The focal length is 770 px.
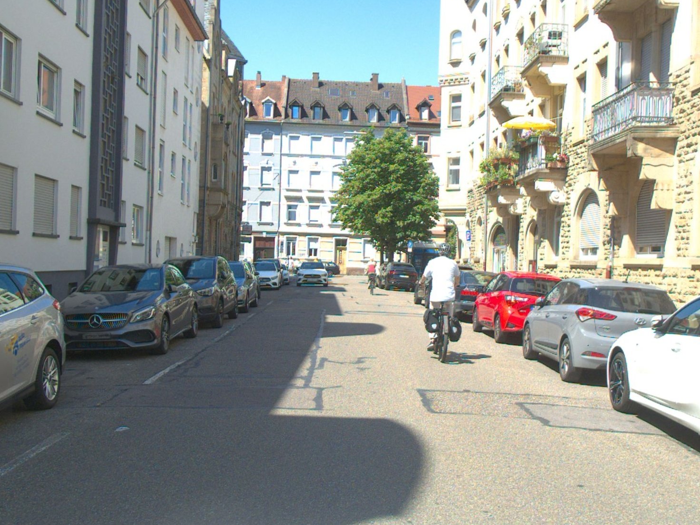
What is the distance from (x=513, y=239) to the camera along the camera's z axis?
3299cm

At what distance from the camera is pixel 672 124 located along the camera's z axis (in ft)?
57.9

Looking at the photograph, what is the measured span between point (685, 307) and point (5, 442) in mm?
6486

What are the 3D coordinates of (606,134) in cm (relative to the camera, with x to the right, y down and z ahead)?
(657, -314, 1963)

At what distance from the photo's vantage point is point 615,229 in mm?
21011

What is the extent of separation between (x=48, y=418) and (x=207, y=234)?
39480 millimetres

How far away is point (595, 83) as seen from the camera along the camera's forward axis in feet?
75.5

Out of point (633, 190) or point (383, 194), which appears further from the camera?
point (383, 194)

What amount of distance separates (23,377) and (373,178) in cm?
4780

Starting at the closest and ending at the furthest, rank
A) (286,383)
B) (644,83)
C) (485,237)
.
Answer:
(286,383) < (644,83) < (485,237)

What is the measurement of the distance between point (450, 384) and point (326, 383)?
160 centimetres

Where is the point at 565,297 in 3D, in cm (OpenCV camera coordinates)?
(340, 53, 1212)

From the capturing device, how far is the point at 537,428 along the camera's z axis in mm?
7391

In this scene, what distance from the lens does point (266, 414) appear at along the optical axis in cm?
759

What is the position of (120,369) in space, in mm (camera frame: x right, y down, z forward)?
(-3290, 1468, 11091)

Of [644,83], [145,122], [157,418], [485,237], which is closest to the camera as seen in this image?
[157,418]

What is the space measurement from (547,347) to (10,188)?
12248 mm

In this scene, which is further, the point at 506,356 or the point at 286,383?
the point at 506,356

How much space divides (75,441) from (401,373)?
17.1 ft

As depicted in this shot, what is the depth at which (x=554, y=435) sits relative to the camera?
7096mm

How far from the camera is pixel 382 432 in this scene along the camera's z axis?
279 inches

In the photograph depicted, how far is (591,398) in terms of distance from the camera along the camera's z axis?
960cm

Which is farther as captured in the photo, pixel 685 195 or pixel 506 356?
pixel 685 195
